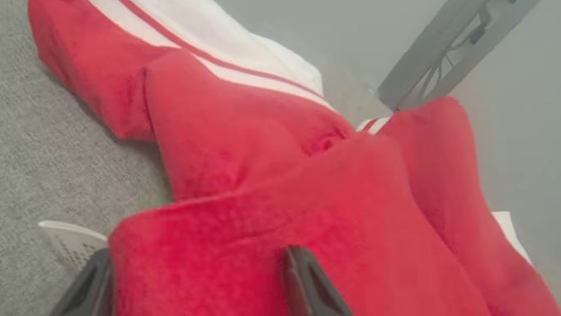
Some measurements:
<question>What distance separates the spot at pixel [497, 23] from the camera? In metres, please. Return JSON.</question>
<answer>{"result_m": 0.520}</answer>
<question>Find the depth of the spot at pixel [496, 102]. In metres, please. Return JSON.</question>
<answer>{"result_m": 0.545}</answer>
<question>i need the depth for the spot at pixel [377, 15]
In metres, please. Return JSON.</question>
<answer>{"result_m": 0.582}</answer>
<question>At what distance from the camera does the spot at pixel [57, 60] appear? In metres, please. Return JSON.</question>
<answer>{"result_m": 0.155}</answer>
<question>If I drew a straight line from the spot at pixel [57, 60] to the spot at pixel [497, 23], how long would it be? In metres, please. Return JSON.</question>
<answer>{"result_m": 0.495}</answer>
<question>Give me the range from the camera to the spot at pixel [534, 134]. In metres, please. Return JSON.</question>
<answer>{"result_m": 0.530}</answer>
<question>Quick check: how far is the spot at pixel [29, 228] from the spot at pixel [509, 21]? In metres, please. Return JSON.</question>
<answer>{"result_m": 0.534}</answer>
